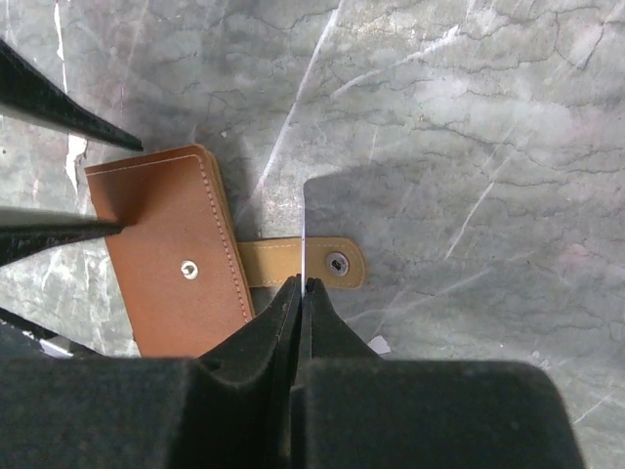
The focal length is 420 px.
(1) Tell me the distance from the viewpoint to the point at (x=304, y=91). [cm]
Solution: 15.6 cm
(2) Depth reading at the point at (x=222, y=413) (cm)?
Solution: 4.4 cm
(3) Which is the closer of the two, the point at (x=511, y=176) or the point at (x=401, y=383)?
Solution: The point at (x=401, y=383)
